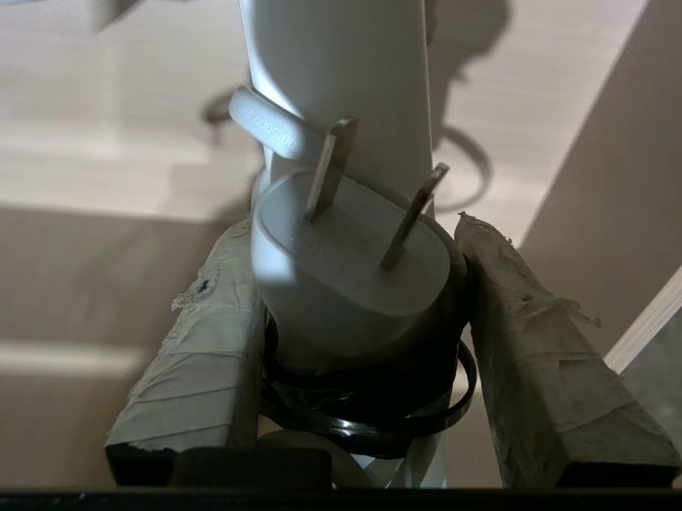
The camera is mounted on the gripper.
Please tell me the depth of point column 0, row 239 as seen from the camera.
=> 0.296 metres from the camera.
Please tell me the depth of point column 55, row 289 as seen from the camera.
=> 0.278 metres from the camera.
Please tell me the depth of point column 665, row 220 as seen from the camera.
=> 0.228 metres from the camera.
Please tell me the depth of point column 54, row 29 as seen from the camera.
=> 0.237 metres from the camera.
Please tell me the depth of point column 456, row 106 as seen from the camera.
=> 0.281 metres from the camera.
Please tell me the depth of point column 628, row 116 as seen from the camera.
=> 0.256 metres from the camera.
